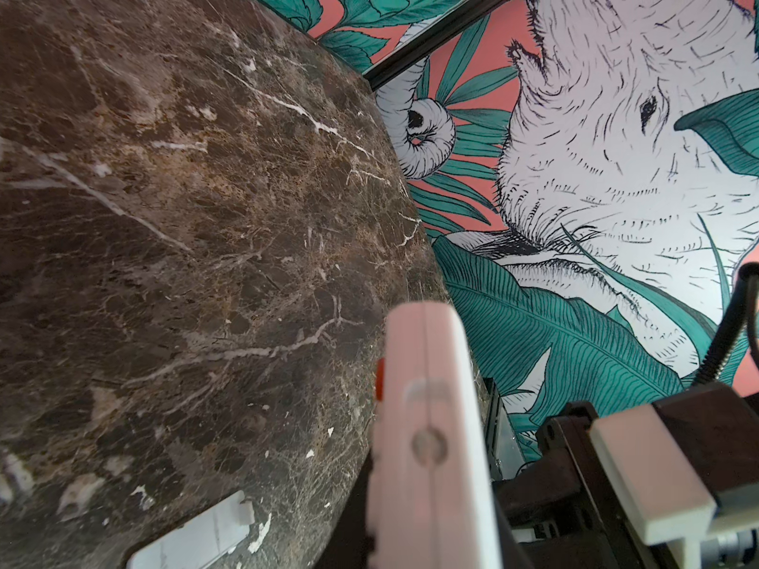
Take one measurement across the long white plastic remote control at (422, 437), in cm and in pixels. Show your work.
True size ≈ 2.2 cm
Edge pixels: (372, 441), (481, 434)
Apparent size = √((481 - 372)² + (441 - 434)²) = 109 px
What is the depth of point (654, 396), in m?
0.692
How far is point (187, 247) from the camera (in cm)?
22.1
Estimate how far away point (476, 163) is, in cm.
71.4
